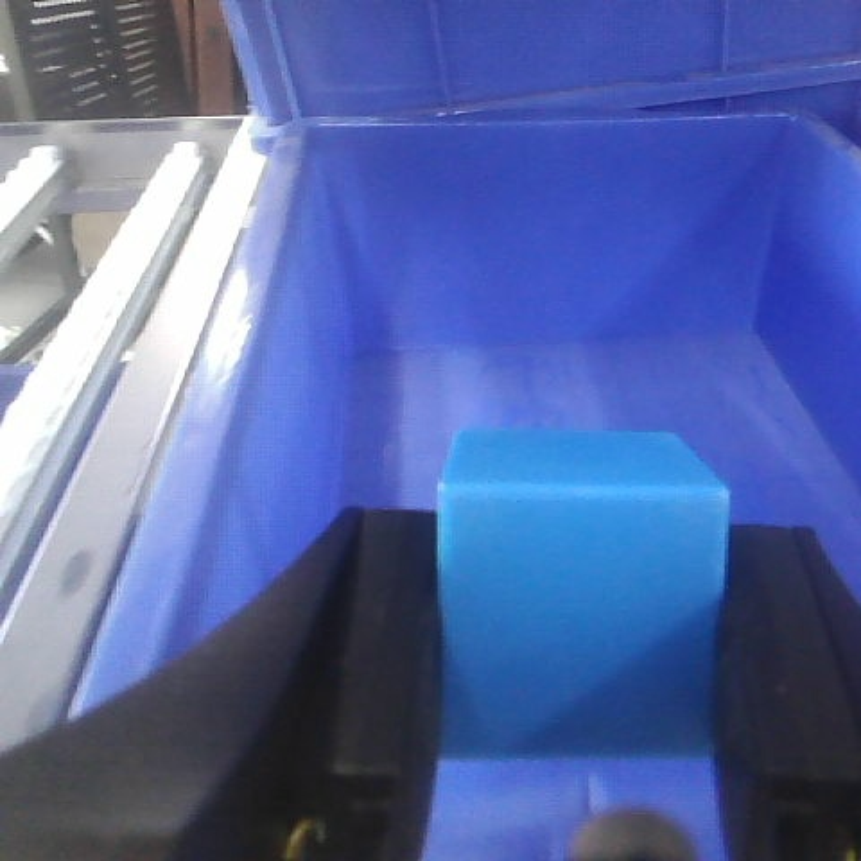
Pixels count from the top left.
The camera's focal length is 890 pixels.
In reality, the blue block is 3.2 centimeters wide.
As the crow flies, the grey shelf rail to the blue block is 70.1 centimeters.
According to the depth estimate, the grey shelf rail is 70.5 centimeters from the camera.
